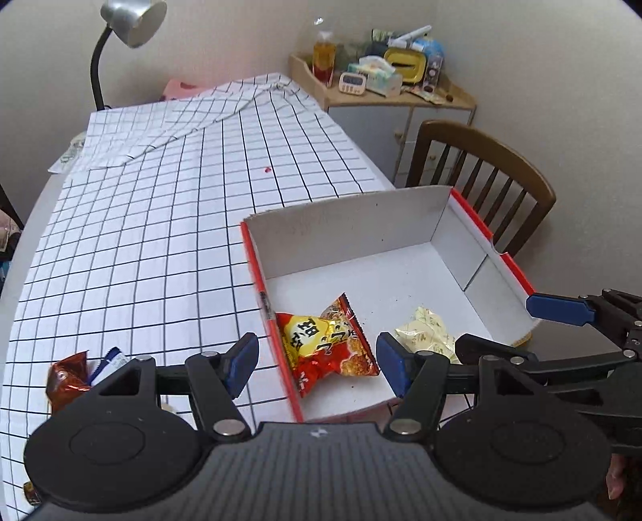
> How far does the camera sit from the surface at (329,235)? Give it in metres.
About 0.367 m.
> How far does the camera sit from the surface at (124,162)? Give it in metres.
About 0.553 m.
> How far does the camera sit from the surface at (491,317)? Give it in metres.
About 0.344 m.
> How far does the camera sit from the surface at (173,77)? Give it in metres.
About 0.767 m.
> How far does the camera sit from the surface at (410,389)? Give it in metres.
About 0.077 m.
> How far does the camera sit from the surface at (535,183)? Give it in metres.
About 0.643 m.
